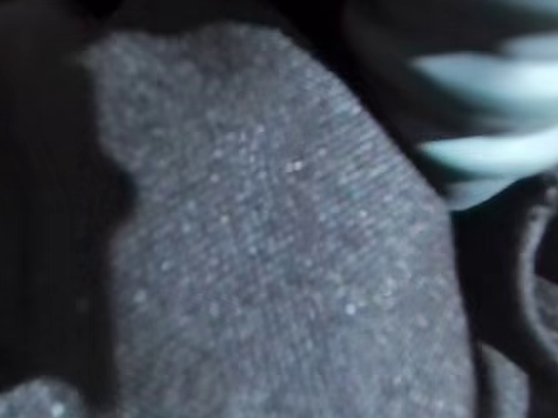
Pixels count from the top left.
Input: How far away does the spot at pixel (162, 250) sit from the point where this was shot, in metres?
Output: about 0.054 m
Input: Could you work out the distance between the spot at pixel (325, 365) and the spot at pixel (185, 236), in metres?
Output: about 0.026 m
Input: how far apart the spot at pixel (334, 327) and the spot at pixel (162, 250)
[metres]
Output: about 0.027 m
